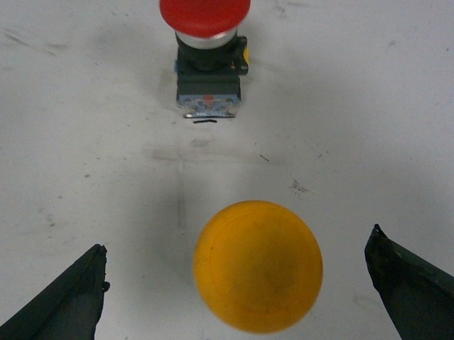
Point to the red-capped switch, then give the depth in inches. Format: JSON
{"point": [205, 5], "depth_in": 5.1}
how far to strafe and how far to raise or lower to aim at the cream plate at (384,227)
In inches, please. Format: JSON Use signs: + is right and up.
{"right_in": null, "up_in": null}
